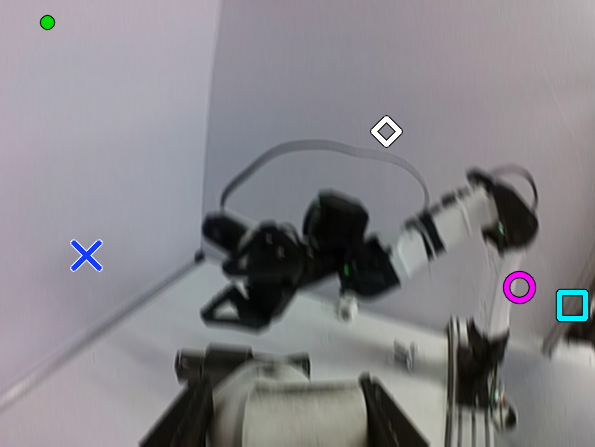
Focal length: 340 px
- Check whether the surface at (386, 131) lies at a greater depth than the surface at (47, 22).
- yes
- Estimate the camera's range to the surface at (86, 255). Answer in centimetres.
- 59.6 centimeters
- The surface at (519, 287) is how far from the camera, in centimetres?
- 71.9 centimeters
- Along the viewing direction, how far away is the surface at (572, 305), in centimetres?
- 65.5 centimeters
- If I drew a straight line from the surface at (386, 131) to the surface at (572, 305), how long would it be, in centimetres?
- 65.1 centimeters
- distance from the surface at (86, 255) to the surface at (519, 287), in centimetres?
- 99.0 centimeters
